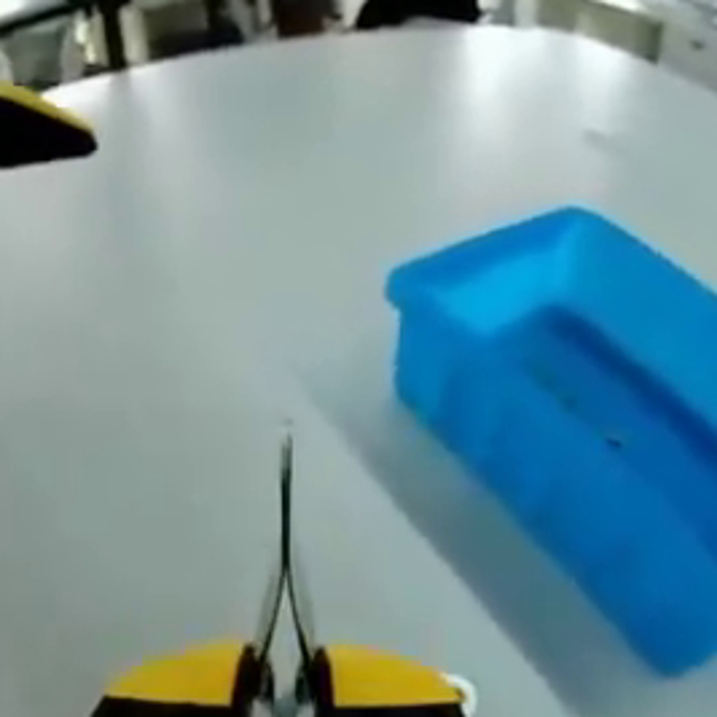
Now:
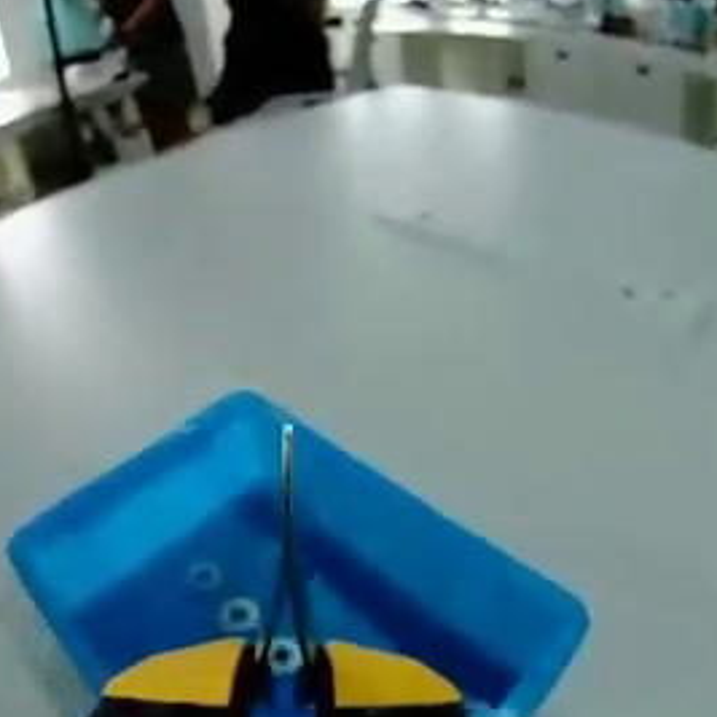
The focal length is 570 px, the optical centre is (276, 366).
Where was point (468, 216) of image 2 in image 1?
[662, 149]
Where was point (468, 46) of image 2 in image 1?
[604, 14]
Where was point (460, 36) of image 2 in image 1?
[597, 3]
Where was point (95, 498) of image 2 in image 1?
[465, 257]
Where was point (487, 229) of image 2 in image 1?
[681, 164]
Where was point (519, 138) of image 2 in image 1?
[686, 102]
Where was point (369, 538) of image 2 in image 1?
[680, 354]
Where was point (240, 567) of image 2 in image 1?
[557, 367]
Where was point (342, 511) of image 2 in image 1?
[658, 327]
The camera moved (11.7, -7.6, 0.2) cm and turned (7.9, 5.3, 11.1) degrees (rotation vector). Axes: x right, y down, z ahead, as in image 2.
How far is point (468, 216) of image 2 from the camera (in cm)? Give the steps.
Match in image 1: (662, 149)
Lens distortion: too large to triangulate
Depth by eye ≈ 49.7 cm
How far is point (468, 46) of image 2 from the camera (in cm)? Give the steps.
Match in image 1: (604, 14)
Lens distortion: too large to triangulate
Depth by eye ≈ 261.5 cm
